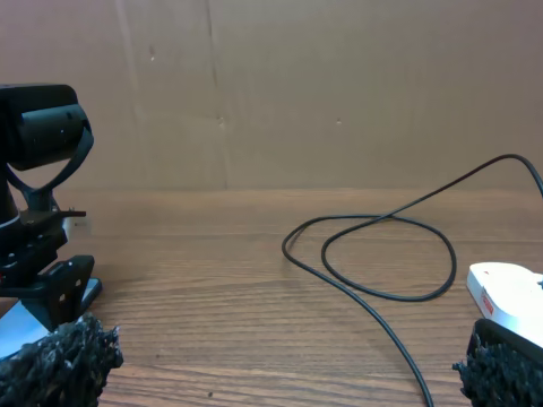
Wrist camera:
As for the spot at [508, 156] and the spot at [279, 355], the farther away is the spot at [508, 156].
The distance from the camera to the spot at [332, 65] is 547 mm.
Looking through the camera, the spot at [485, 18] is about 489 mm away.
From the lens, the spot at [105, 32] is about 573 mm away.
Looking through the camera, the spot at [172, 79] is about 590 mm away.
